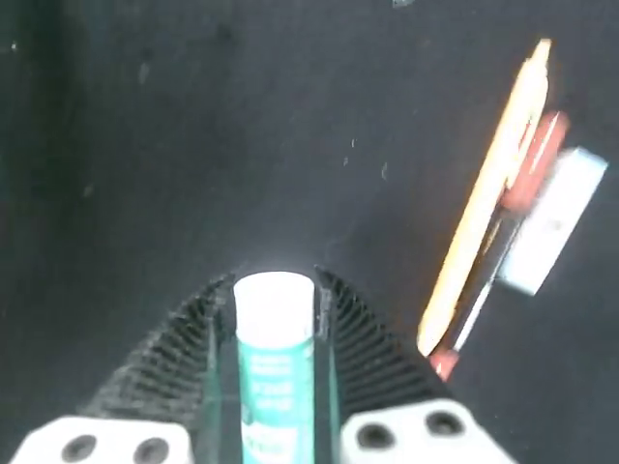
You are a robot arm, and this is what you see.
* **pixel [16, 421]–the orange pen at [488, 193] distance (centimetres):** 22.3
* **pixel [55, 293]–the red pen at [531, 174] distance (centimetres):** 20.5
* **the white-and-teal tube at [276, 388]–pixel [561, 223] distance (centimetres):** 14.5
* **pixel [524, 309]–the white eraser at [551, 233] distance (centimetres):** 3.7
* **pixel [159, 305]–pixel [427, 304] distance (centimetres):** 11.7
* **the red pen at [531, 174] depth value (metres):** 0.188
